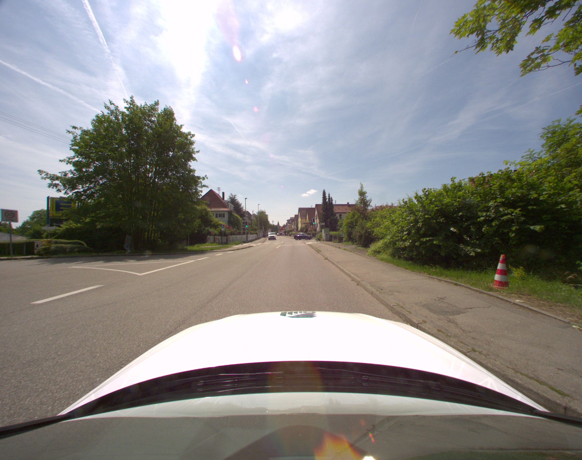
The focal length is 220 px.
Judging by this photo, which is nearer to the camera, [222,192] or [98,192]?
[98,192]

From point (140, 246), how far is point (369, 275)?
22.5 m

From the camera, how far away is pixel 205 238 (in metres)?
41.0

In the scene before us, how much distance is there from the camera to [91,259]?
13748mm

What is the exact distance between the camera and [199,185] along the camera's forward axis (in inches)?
939

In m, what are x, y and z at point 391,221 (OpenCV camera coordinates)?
(4.57, -0.33, 10.30)

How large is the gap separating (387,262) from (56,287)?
11519 millimetres

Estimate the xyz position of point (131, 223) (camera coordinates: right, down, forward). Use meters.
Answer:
(-13.47, -0.45, 17.92)

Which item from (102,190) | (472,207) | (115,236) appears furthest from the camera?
(115,236)

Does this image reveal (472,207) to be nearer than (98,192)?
Yes

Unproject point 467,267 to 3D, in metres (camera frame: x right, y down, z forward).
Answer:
(5.68, 1.25, 7.17)

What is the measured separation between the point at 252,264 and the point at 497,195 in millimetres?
9832

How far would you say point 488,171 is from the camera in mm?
7597

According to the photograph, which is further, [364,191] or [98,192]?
[364,191]

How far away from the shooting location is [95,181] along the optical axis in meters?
18.2

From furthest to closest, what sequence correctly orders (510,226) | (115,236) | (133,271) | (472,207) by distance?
1. (115,236)
2. (133,271)
3. (472,207)
4. (510,226)

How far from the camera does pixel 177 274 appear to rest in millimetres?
8238

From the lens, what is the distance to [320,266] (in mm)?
9507

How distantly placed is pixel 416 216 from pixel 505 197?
8.21 feet

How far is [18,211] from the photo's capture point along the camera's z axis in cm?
1614

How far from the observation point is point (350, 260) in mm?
10231

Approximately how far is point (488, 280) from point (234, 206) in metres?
67.1

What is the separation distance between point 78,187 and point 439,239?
26583mm
